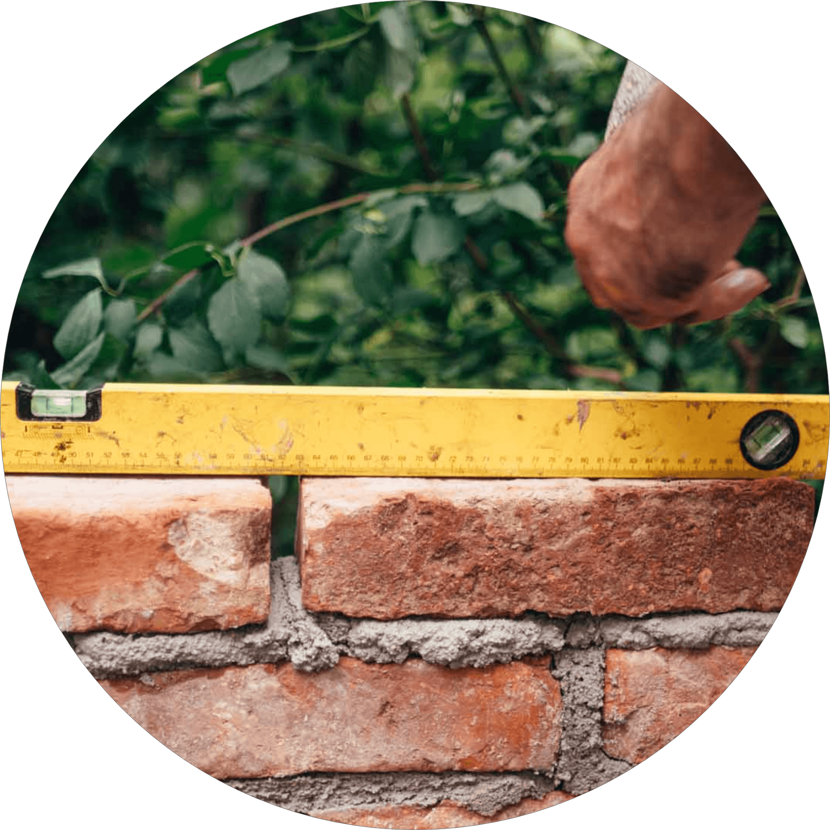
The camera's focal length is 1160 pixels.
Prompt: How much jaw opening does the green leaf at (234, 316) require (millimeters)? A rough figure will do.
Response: 30 mm.

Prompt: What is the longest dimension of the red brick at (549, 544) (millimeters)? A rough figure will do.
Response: 280 mm.

